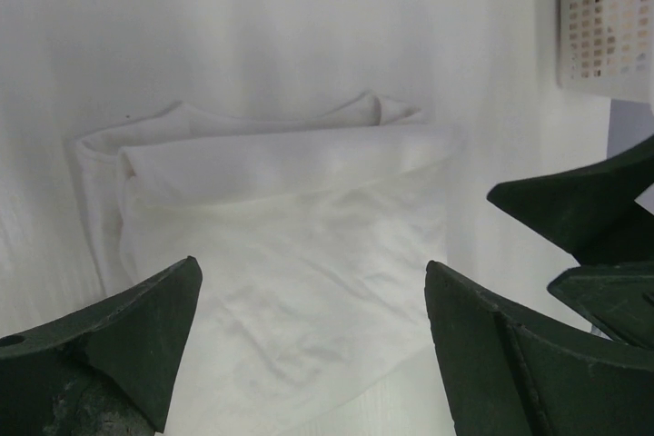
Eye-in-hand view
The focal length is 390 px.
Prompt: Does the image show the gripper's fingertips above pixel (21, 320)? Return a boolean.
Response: True

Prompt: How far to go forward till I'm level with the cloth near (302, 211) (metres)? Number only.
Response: 0.104

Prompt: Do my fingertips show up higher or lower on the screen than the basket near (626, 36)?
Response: Lower

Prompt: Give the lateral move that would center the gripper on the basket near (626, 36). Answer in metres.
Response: right 0.308

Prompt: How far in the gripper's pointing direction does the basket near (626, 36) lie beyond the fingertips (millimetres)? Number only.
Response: 303

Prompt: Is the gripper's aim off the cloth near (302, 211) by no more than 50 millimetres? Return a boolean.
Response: False

